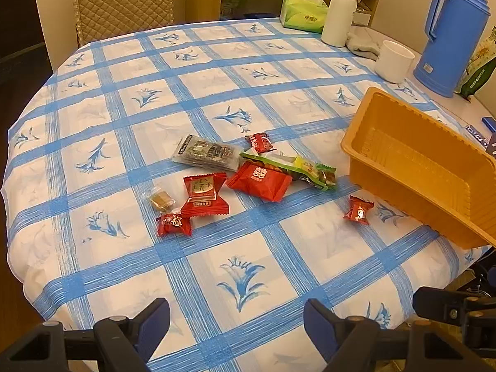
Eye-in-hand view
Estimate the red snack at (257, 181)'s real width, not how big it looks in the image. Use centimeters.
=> 3.5 cm
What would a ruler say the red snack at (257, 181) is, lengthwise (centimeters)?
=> 6.5 cm
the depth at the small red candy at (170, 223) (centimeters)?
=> 32.1 cm
